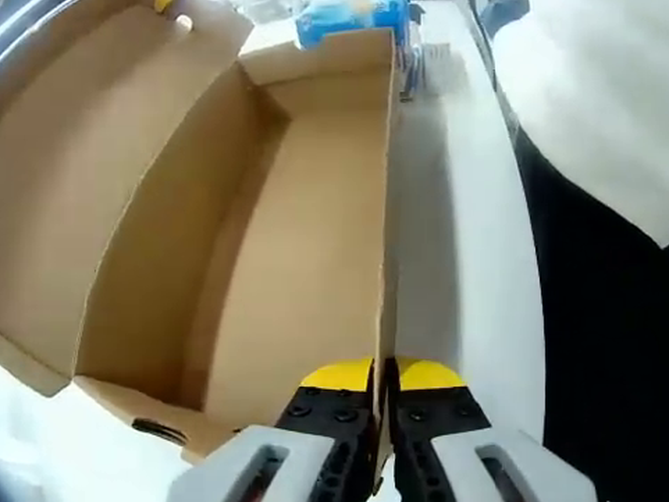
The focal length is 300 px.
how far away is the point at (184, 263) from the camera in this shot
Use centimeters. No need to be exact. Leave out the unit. 19
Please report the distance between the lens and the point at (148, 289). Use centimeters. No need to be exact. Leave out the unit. 16
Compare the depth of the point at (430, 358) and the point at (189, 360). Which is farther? point at (189, 360)
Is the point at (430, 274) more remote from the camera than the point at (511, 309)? yes
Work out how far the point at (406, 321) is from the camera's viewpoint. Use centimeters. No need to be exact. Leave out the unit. 17
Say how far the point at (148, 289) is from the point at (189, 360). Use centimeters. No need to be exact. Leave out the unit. 6
